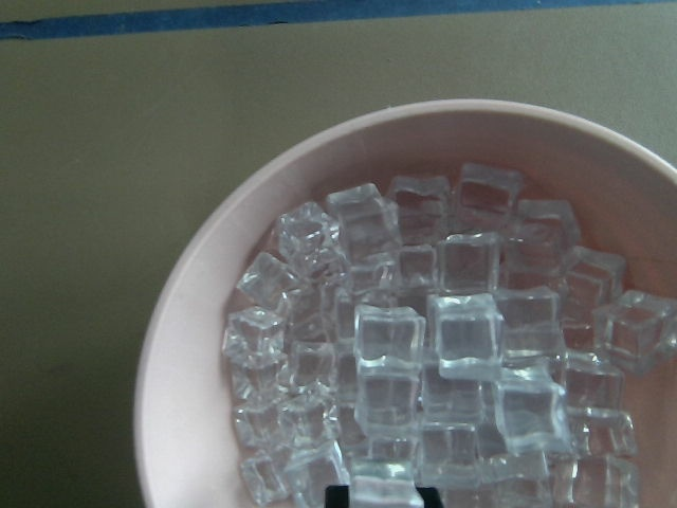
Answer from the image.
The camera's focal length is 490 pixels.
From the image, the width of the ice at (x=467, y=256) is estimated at 23 millimeters.
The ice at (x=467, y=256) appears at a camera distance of 189 millimeters.
